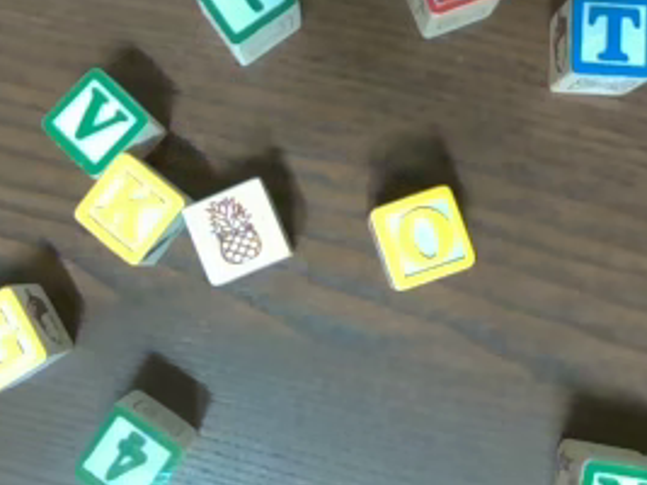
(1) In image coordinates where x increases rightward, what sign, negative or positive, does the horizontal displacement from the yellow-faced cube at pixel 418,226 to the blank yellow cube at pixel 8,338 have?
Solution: Negative.
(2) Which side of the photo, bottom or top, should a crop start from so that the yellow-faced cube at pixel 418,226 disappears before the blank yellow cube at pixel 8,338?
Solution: Top.
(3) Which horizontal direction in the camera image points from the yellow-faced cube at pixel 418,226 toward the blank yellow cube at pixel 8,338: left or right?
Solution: Left.
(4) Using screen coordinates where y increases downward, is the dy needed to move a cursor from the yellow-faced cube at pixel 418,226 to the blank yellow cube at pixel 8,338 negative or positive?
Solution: Positive.
